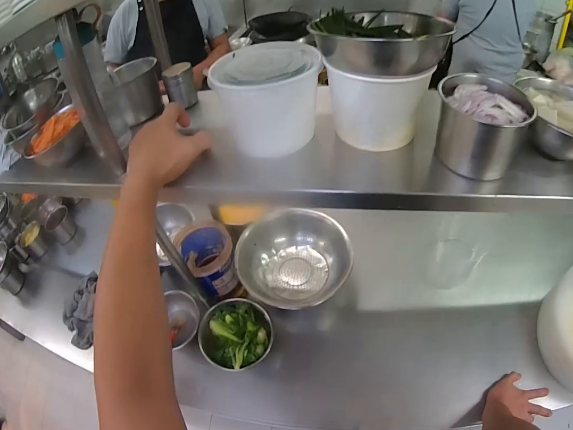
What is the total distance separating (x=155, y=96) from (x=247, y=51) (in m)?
0.222

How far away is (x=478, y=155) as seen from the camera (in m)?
0.333

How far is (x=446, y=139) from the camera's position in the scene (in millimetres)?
343

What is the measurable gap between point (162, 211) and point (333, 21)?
29.08 inches

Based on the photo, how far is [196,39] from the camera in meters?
1.215

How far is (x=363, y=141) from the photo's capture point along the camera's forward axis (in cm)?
38.7

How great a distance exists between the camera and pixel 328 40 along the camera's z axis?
0.314m

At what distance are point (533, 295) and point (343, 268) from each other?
507 mm

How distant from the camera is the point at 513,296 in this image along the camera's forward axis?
677 mm

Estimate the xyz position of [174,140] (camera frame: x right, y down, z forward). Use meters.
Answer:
(-0.143, -0.089, 0.389)

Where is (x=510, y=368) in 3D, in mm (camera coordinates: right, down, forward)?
(473, 361, 550)

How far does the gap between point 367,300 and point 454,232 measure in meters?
0.290

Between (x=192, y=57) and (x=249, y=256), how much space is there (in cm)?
102.1

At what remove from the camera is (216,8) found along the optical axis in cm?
115.8

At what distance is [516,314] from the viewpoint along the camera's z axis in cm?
62.9

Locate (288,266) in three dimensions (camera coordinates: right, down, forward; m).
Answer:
(0.003, 0.121, 0.783)

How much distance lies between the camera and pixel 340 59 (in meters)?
0.324
